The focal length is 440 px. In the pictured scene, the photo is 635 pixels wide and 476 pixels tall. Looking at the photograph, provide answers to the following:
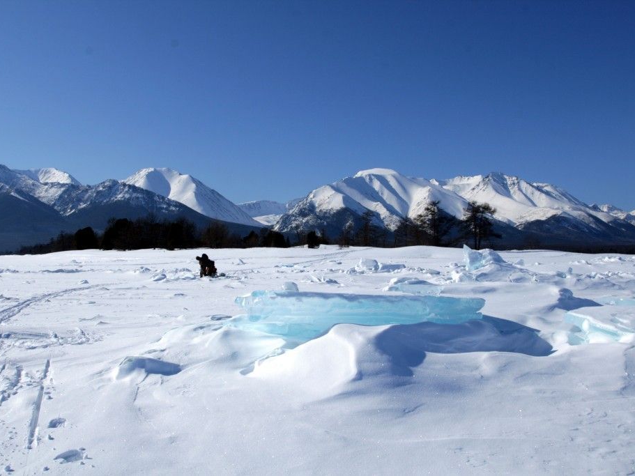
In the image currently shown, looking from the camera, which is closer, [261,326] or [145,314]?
[261,326]

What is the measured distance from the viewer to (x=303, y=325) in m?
5.13

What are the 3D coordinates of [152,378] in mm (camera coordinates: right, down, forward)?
(-1555, 1324, 4090)

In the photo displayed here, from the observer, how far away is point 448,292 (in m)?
8.82

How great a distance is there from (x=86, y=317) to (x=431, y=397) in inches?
250

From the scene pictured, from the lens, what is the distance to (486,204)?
147 ft

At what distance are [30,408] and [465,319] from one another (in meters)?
4.57

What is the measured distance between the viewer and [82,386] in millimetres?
4006

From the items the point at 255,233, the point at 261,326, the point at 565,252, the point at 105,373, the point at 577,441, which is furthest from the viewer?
the point at 255,233

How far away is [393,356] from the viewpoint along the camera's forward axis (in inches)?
154

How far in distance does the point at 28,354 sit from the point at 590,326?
6482 millimetres

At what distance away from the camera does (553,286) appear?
26.0 ft

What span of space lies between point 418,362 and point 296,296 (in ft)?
6.93

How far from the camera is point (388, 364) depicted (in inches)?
149

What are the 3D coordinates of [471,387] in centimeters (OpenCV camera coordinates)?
(123, 120, 355)

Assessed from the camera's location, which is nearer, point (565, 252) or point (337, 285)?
point (337, 285)

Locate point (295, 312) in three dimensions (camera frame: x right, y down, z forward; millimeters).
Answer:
(-269, 922, 5405)

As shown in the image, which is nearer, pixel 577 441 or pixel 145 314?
pixel 577 441

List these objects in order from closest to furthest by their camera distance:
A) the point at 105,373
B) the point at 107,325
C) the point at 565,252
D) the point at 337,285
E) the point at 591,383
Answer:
the point at 591,383
the point at 105,373
the point at 107,325
the point at 337,285
the point at 565,252

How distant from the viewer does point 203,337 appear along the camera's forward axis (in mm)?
5097

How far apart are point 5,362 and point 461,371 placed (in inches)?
187

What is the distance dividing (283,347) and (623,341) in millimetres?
3421

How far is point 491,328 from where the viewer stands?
16.4ft
